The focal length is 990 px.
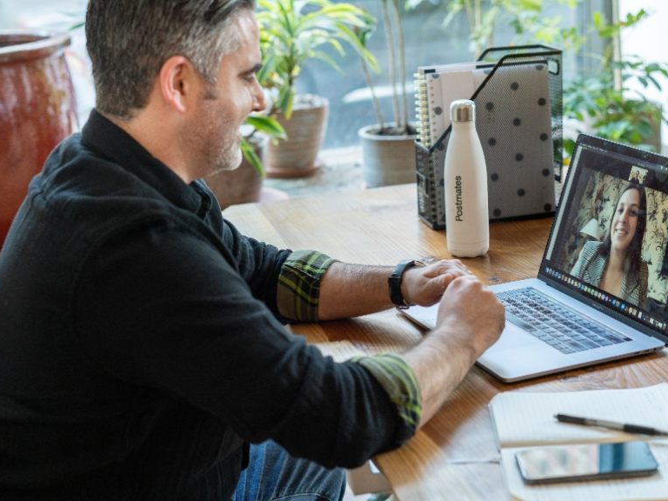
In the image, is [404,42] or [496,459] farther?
[404,42]

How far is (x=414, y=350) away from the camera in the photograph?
1203mm

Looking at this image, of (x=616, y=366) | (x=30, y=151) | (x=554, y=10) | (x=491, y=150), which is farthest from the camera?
(x=554, y=10)

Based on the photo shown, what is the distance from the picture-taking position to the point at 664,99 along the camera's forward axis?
3.43 m

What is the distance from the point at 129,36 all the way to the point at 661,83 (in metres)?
2.66

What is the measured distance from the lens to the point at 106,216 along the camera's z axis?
1086mm

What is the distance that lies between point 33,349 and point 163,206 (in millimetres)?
226

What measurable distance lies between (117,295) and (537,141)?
103cm

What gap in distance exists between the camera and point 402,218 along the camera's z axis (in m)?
1.95

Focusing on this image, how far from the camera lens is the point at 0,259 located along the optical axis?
4.04ft

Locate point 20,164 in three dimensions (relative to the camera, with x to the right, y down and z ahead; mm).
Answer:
(-773, -211, 2474)

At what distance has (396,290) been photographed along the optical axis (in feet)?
4.85

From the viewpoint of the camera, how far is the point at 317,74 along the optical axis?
3.62 meters

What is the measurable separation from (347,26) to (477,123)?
1.70 metres

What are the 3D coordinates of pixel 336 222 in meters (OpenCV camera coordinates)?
(0.00, -0.05, 1.93)

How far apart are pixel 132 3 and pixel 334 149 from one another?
2.70m

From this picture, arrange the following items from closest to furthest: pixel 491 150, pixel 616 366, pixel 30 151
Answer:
pixel 616 366, pixel 491 150, pixel 30 151

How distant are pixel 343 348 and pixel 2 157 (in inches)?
54.8

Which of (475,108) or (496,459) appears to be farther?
(475,108)

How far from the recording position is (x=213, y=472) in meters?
1.30

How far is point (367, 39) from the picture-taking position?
3436 mm

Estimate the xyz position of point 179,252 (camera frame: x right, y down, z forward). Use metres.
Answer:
(-0.17, 0.00, 1.08)
